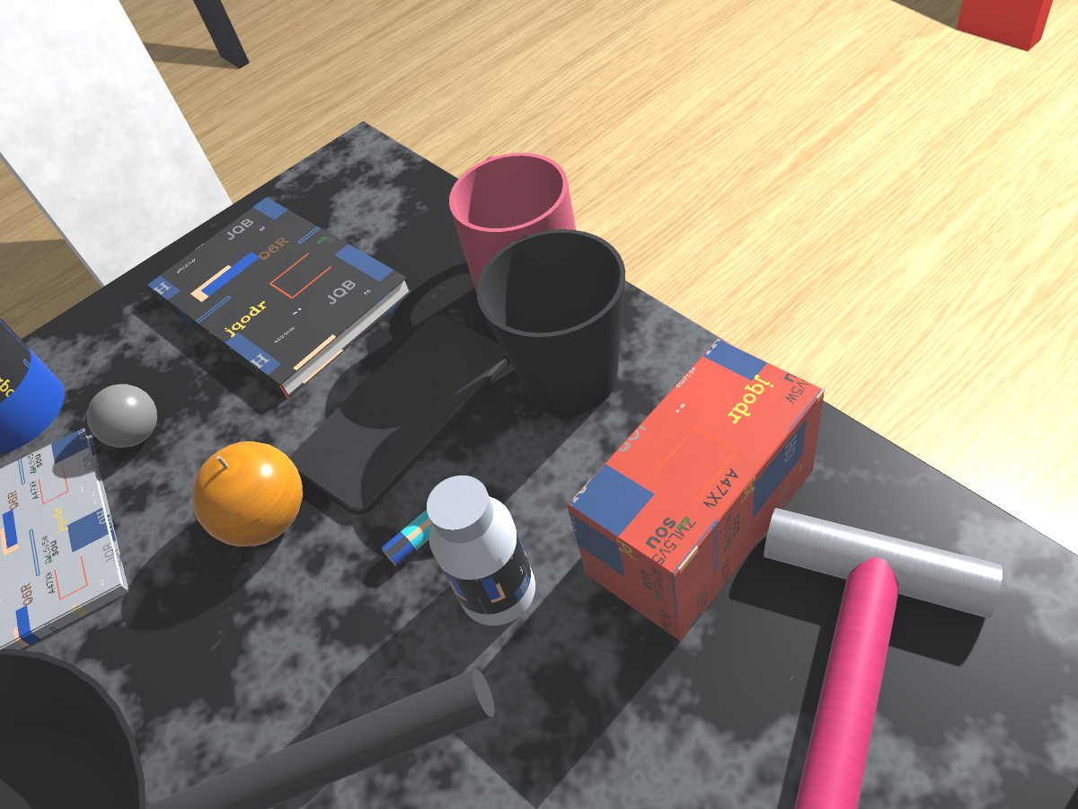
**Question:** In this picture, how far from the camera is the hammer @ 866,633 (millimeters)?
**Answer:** 413

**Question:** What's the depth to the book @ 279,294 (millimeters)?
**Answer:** 648

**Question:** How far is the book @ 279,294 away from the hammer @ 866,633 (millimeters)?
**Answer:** 461

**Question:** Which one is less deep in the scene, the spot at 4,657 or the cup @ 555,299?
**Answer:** spot at 4,657

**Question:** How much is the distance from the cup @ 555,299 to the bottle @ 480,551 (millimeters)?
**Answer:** 202

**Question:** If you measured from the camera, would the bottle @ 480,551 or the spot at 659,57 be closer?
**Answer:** bottle @ 480,551

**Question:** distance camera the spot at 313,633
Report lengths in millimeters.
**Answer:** 490

